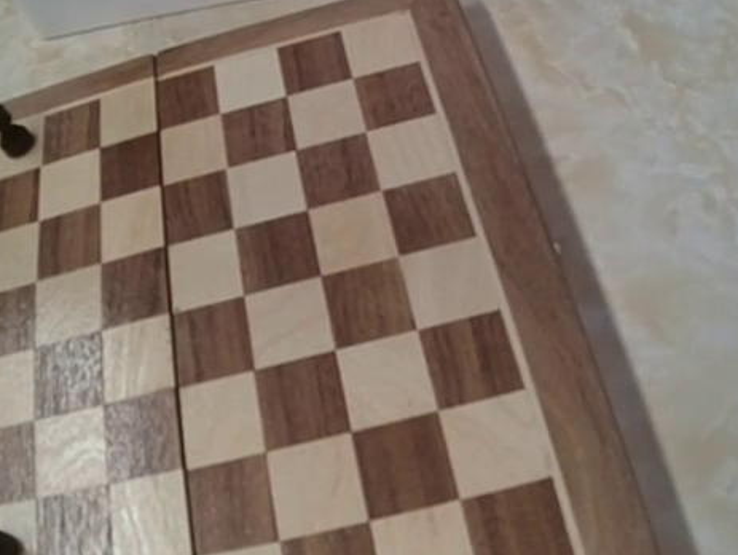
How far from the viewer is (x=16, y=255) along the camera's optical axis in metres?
0.329

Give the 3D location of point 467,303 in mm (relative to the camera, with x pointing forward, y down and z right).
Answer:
(286, 9, 35)

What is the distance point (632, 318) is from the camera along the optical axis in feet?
0.983

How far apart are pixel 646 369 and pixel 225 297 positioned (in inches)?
6.21

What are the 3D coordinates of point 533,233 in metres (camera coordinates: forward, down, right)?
(0.295, -0.016, 0.060)

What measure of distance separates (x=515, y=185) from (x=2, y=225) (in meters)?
0.220

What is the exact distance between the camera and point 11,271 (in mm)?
325

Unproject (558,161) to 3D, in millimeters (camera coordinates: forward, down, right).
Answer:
(337, -48, 80)

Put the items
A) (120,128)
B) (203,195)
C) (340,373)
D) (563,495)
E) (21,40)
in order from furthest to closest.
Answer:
(21,40), (120,128), (203,195), (340,373), (563,495)

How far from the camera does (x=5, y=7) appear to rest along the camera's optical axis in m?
0.456

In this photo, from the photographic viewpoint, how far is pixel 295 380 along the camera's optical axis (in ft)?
0.926

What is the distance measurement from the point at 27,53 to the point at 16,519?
0.900 feet

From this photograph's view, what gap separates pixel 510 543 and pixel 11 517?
0.573ft

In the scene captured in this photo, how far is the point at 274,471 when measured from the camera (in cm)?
26.7

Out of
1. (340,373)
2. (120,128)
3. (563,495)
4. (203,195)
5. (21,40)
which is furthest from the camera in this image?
(21,40)

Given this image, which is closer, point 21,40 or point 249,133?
point 249,133

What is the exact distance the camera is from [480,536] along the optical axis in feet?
0.812

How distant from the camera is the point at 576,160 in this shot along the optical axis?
0.336m

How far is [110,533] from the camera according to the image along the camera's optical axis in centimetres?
26.5

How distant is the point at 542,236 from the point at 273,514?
0.447 ft

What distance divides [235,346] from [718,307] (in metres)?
0.181

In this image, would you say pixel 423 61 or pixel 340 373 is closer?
pixel 340 373

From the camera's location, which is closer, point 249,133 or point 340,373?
point 340,373
